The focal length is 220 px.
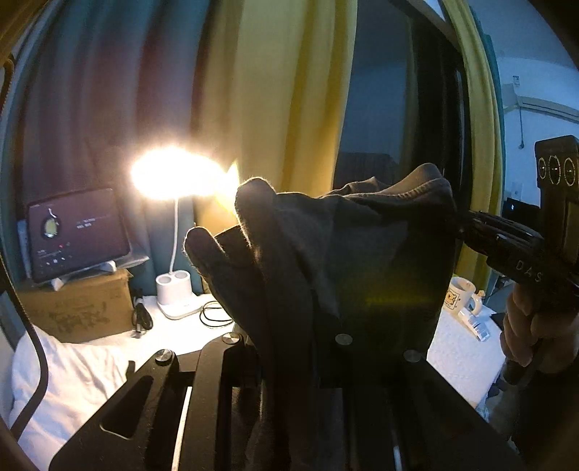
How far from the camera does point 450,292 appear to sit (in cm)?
50.6

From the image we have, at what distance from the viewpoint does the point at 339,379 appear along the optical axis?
0.205ft

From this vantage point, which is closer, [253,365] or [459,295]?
[253,365]

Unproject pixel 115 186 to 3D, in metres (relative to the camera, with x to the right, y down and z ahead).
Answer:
(-0.386, -0.118, 0.373)

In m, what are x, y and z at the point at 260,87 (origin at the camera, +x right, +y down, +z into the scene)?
(-0.061, -0.336, 0.405)

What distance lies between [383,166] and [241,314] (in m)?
1.046

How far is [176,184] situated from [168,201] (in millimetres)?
52

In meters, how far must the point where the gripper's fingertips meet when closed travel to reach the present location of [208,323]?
0.397

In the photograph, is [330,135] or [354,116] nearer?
[330,135]

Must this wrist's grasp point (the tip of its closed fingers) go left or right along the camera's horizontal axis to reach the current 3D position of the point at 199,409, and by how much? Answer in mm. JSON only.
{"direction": "left", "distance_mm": 24}

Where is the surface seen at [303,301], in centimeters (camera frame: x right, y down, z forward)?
(0.6, 2.3, 7.9)

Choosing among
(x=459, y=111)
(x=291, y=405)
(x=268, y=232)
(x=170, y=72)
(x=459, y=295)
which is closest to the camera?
(x=291, y=405)

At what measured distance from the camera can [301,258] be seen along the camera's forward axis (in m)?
0.088

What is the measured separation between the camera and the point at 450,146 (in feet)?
2.951

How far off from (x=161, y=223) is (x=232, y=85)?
33.6 cm

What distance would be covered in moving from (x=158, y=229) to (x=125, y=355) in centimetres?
28.6

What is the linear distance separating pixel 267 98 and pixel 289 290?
0.491 meters

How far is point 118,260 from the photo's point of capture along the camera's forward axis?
0.351 metres

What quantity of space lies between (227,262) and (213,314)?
458 mm

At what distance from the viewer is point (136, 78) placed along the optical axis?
28.5cm

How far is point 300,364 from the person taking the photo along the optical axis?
6.9 cm

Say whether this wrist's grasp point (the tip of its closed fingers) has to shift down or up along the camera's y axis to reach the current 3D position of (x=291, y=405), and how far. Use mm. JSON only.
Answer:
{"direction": "down", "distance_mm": 22}

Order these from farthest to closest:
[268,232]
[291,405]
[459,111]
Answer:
[459,111] > [268,232] > [291,405]

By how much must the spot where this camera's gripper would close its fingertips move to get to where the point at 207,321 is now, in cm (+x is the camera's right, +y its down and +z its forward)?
(-18.2, 15.0, 32.5)

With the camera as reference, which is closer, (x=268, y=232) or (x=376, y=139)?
(x=268, y=232)

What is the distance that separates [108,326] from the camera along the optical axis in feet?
1.042

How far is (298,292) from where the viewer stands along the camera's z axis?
0.079 meters
